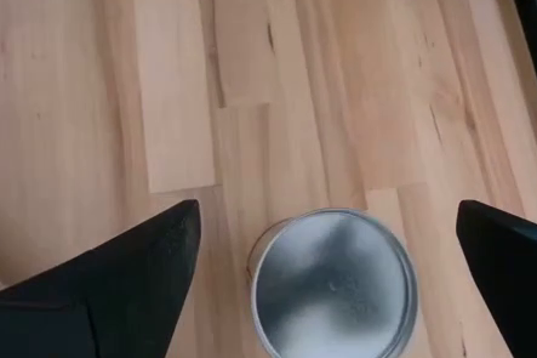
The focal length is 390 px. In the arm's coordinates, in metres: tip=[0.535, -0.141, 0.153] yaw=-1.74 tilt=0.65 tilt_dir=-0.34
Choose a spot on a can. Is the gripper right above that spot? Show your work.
Can: pixel (329, 267)
Where the gripper would land: (308, 228)
Offset right in the picture: about 0.009 m
Offset up in the picture: about -0.015 m
Picture right, in the arm's axes = (cos(yaw), sin(yaw)) = (cos(-1.74), sin(-1.74)) = (-0.168, -0.986)
Picture up, in the arm's axes = (-sin(yaw), cos(yaw)) = (0.986, -0.168)
Move = offset right * picture right + offset up * picture up = 0.009 * (-0.168, -0.986) + (-0.015) * (0.986, -0.168) = (-0.016, -0.006) m
Goal = tip + move = (0.535, -0.141) + (-0.016, -0.006) = (0.519, -0.147) m
Distance to move = sqrt((-0.016)^2 + (-0.006)^2) = 0.017 m
Lined up (within 0.02 m)? 0.017 < 0.02, so yes
